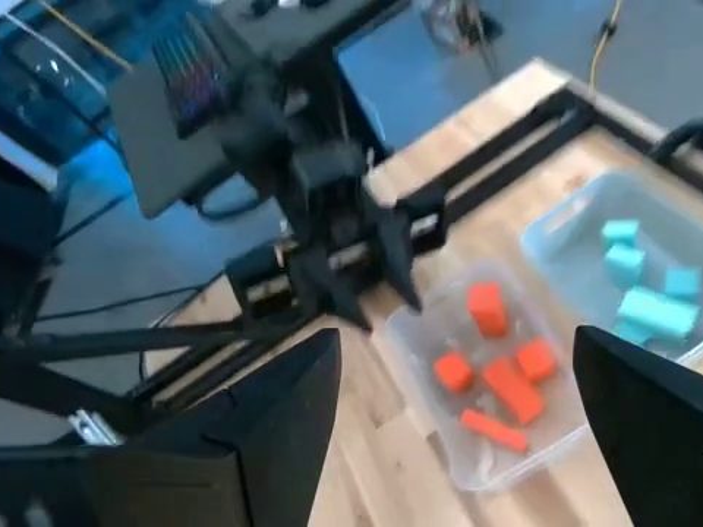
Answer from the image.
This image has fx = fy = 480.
Turned a quarter turn clockwise, would the red-orange rectangular block near (504, 379) sit above the cyan block near (653, 312) in the picture? Yes
For an arm entering from the left edge of the camera's view, which of the green block near (621, 229) or the red-orange rectangular block near (504, 379) is first in line? The red-orange rectangular block
Which of the green block near (621, 229) or the cyan block near (653, 312) sits with a smaller gap to the image's upper border? The green block
